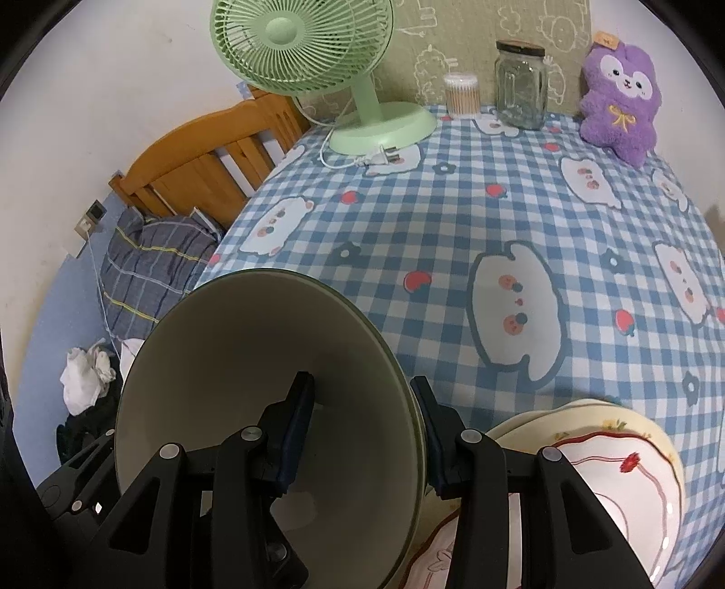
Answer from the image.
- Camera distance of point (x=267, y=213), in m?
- Approximately 0.332 meters.
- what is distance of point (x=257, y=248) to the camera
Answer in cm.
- Somewhere near 30.0 centimeters.
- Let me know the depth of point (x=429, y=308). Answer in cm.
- The depth is 20.8 centimeters.
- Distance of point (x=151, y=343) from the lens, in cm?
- Depth: 9.9 centimeters.
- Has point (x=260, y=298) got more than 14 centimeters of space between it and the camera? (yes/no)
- no
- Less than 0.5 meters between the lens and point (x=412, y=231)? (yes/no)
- yes
